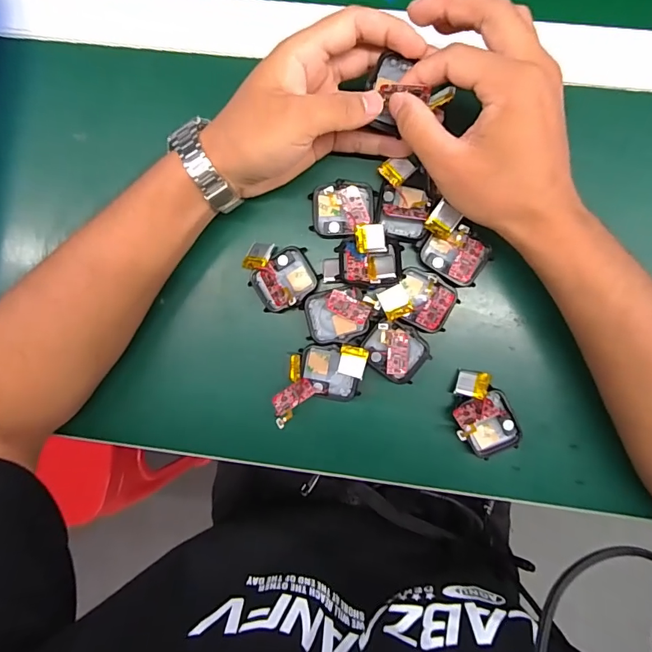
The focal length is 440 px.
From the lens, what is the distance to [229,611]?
26.9 cm

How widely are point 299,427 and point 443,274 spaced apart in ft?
0.505

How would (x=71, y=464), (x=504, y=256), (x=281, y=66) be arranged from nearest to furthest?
(x=281, y=66), (x=504, y=256), (x=71, y=464)

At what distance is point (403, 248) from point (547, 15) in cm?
41.0

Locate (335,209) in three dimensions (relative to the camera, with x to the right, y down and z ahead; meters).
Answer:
(0.007, -0.085, 0.323)

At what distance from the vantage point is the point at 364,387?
1.083 feet

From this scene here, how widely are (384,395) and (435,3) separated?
0.248 m

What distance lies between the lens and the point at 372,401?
12.99 inches

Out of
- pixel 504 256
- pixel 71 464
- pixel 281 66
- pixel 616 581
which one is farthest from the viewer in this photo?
pixel 71 464

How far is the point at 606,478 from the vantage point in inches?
12.26

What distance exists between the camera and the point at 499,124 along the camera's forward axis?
0.233m

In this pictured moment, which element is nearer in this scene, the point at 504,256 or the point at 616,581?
the point at 504,256

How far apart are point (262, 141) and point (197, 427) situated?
0.672ft

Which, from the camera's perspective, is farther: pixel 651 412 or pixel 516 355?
pixel 516 355

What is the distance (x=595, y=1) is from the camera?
48.3 centimetres

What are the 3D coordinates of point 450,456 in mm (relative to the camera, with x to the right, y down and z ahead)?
(91, 96, 325)

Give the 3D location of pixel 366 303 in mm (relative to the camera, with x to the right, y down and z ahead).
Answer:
(28, -16, 314)

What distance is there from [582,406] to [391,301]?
0.156 metres

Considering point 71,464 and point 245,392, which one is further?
point 71,464

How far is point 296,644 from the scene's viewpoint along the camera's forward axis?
252 mm

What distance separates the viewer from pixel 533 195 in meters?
0.246

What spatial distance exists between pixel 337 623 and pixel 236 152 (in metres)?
0.301

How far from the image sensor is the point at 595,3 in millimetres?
484
